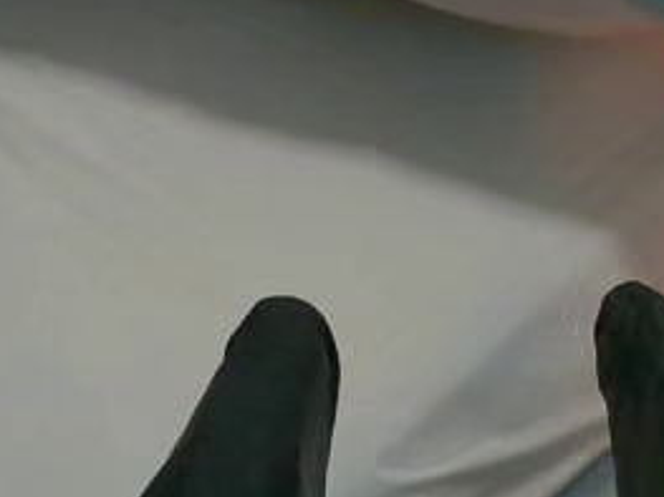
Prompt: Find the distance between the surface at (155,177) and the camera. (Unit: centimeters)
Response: 37.2

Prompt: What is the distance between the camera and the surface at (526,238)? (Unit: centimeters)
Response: 33.2

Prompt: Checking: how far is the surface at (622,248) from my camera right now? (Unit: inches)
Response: 13.1

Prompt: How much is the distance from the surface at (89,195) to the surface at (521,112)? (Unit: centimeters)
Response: 15.7

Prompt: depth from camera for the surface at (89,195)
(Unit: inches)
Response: 14.8

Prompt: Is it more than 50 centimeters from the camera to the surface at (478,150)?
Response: nope

